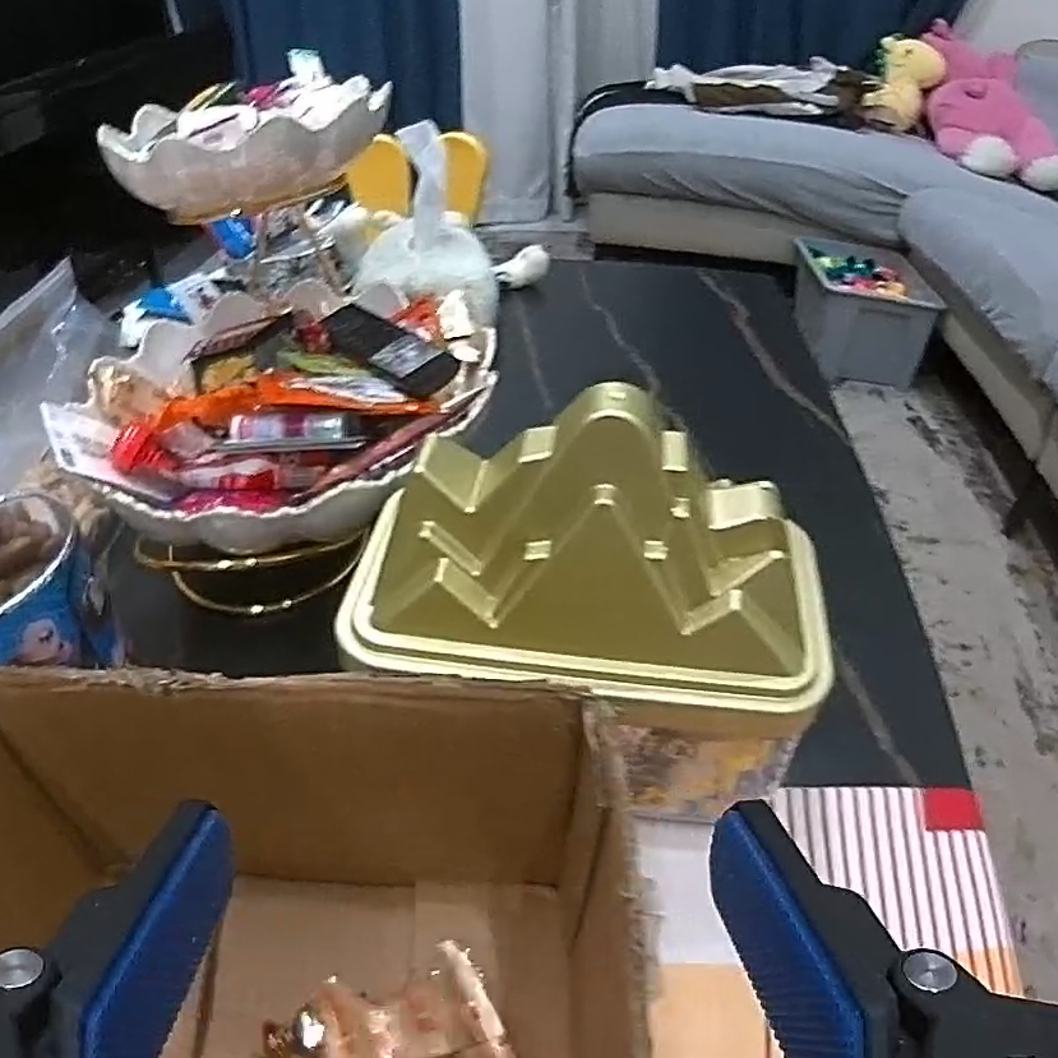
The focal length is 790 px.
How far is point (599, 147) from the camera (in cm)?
153.6
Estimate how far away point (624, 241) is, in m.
1.63
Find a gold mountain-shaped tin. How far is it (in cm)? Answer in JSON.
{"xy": [591, 558], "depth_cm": 28.8}
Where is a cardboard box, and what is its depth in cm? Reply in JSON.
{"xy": [400, 817], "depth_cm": 29.0}
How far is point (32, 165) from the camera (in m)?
1.40
